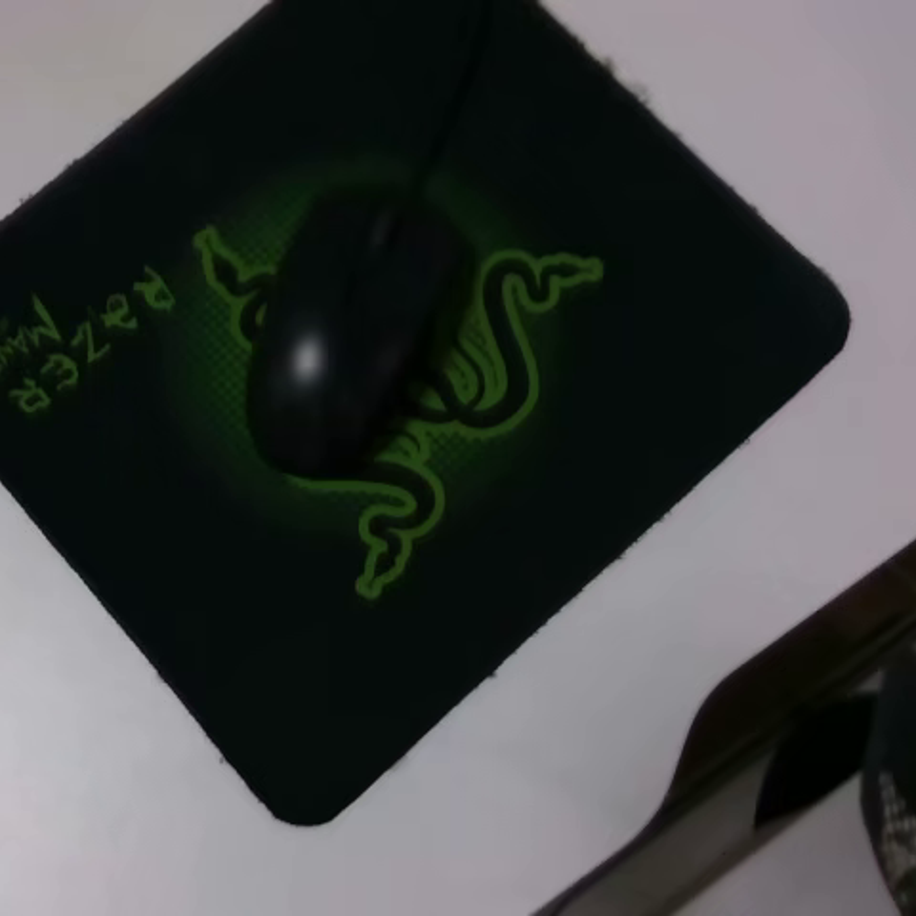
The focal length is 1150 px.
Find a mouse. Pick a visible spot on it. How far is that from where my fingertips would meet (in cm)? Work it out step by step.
Where the fingertips would meet: pixel (371, 745), depth: about 12.4 cm
Mouse: pixel (376, 268), depth: about 40.0 cm
Forward = object depth - fingertip depth = 40.0 - 12.4 = 27.6 cm
Right of the fingertips: about 0.9 cm
Down from the fingertips: about -9.8 cm
Straight-line distance = sqrt(forward^2 + right^2 + down^2) = sqrt(27.6^2 + 0.9^2 + (-9.8)^2) = 29.3 cm
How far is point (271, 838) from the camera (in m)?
0.39
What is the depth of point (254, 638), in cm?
40.7
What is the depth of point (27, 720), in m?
0.41
